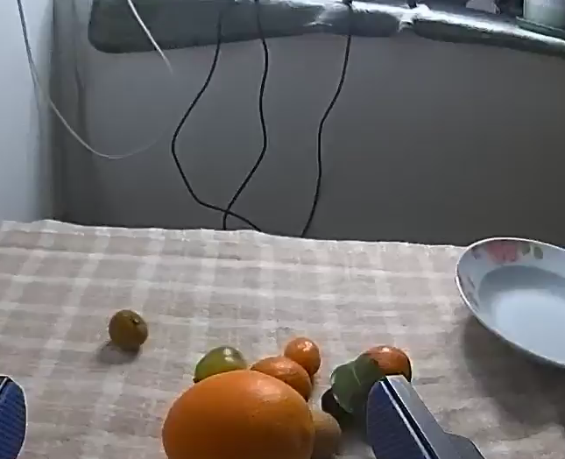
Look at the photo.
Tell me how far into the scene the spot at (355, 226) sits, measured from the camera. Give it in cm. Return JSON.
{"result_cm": 82.6}
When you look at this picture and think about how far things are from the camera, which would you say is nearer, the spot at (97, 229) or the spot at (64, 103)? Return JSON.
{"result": "spot at (97, 229)"}
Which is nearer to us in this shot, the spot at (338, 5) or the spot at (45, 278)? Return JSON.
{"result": "spot at (45, 278)"}
